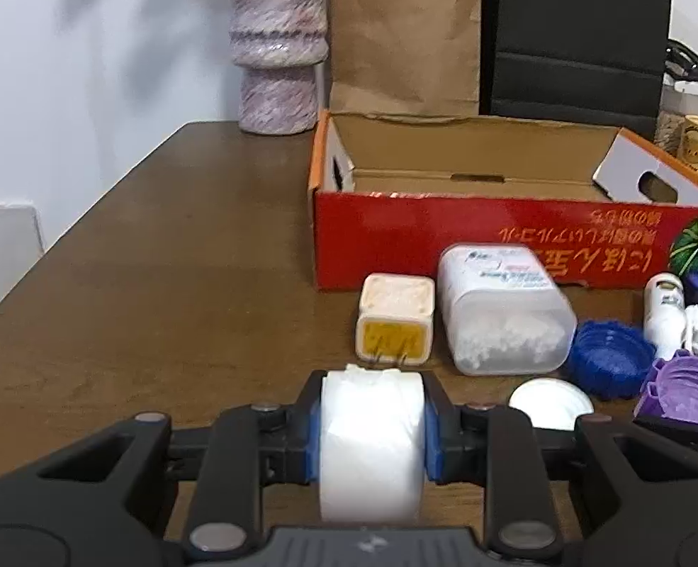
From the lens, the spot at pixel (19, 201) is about 87.7 centimeters away.
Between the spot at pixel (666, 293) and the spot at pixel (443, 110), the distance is 46.9 centimeters.
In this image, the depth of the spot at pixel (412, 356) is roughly 28.6 centimeters.
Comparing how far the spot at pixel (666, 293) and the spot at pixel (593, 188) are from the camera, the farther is the spot at pixel (593, 188).
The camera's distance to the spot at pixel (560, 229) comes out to 33.1 centimeters.
